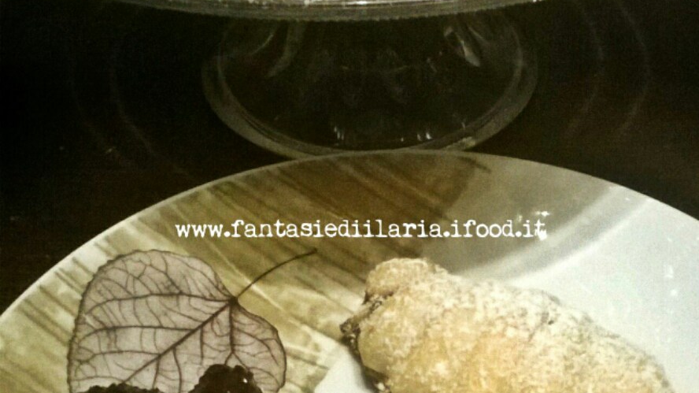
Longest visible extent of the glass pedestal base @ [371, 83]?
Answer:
11.5 cm.
